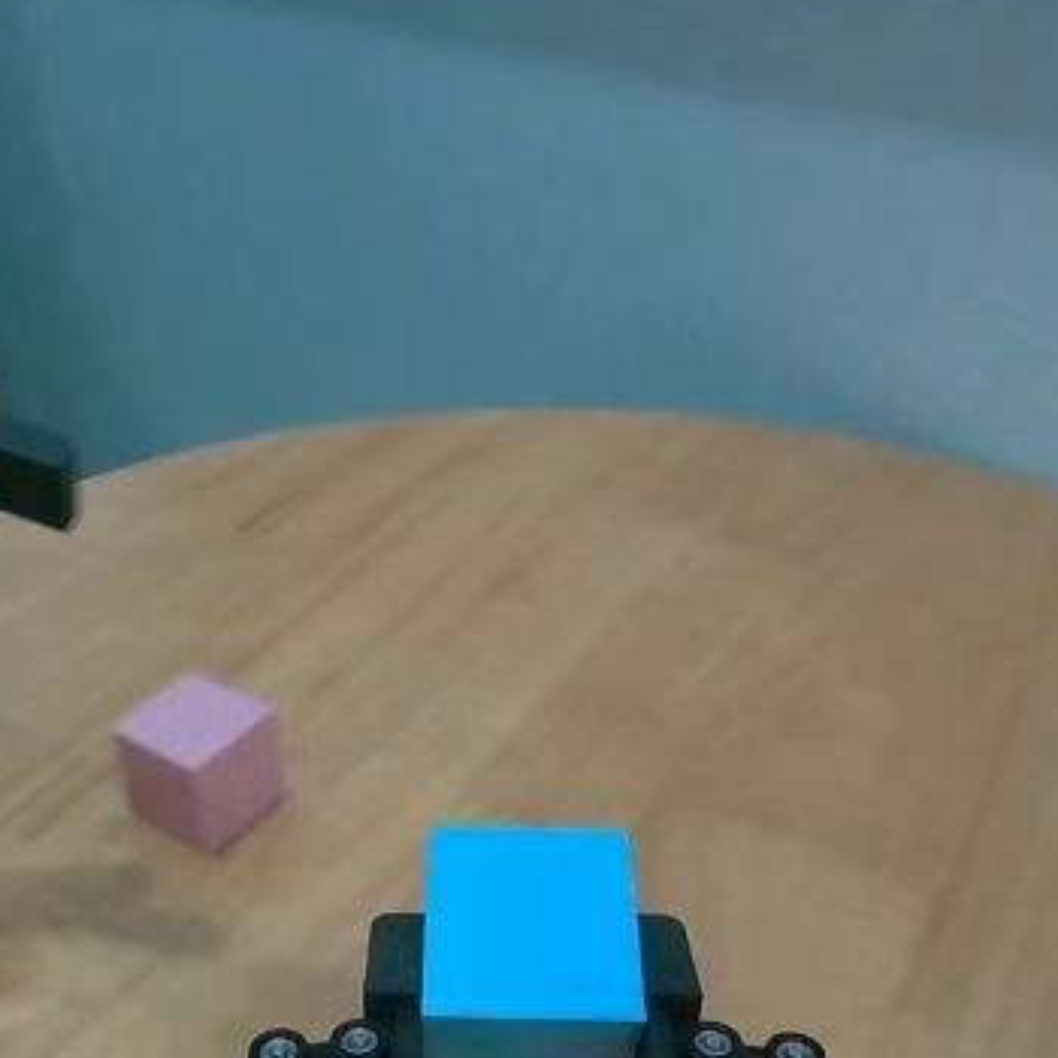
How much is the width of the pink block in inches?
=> 1.7 inches
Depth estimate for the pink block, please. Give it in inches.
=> 11.7 inches
